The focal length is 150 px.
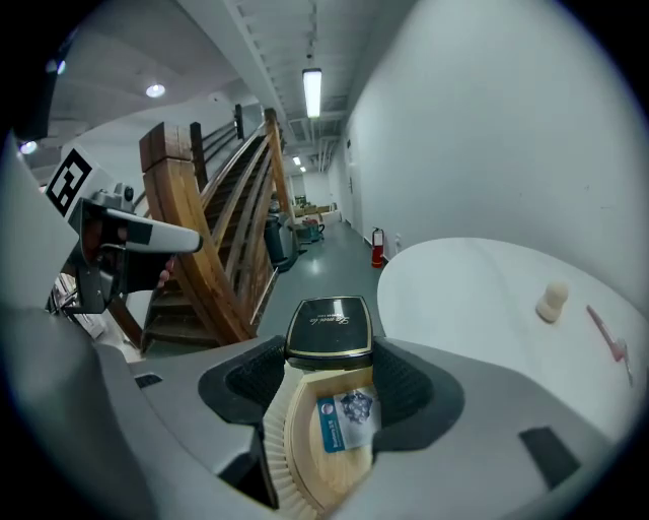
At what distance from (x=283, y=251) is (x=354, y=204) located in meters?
1.94

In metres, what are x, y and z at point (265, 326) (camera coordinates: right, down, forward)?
(-0.542, 0.546, 1.206)

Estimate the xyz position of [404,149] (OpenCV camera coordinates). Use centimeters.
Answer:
(59.6, -89.1, 98.6)

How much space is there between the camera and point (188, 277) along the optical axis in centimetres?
51.6

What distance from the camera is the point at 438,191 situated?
75.9 cm

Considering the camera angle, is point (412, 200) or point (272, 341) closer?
point (272, 341)

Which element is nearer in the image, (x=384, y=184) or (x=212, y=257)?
(x=212, y=257)

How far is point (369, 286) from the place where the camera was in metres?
1.54

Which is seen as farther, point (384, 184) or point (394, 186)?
point (384, 184)

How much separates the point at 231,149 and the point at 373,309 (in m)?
4.76

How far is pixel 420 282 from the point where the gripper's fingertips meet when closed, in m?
0.20

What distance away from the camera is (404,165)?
41.41 inches

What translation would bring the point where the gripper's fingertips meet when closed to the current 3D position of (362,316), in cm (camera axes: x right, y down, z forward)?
(3.2, -1.4, 0.1)

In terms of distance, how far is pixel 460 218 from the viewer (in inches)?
25.00

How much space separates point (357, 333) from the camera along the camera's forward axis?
9.8 centimetres

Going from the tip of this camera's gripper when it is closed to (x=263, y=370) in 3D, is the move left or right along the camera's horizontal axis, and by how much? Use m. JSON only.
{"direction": "left", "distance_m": 0.027}

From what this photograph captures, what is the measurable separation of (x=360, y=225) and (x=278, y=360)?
302.8cm

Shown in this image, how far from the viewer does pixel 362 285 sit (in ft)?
5.17

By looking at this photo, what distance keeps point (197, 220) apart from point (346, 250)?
7.149 feet

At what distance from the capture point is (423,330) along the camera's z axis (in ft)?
0.49

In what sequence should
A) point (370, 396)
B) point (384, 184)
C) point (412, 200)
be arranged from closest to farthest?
point (370, 396)
point (412, 200)
point (384, 184)

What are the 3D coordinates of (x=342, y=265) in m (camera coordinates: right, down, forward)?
(0.184, 0.042, 2.061)

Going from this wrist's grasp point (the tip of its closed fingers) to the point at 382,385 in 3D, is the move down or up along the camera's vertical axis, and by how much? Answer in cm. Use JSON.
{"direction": "down", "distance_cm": 1.9}

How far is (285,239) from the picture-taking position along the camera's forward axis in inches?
79.83

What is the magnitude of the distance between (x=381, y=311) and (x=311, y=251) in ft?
8.33

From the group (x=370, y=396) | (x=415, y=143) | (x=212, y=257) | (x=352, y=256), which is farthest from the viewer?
(x=352, y=256)

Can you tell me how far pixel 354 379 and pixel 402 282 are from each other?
195mm
